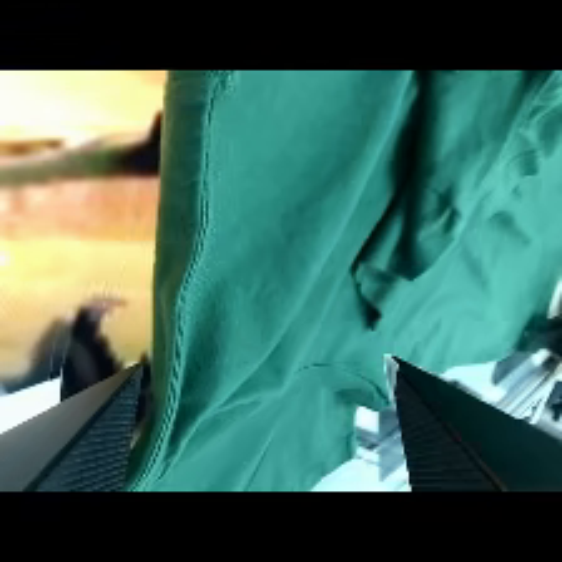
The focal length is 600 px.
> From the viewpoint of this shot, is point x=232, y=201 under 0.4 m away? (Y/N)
Y
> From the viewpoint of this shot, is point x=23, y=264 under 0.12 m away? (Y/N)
N
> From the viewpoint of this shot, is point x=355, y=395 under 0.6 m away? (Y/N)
Y
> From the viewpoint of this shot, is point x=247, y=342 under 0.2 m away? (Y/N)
N
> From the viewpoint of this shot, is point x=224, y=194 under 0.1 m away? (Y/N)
N
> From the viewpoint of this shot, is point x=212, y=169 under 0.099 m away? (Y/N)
N
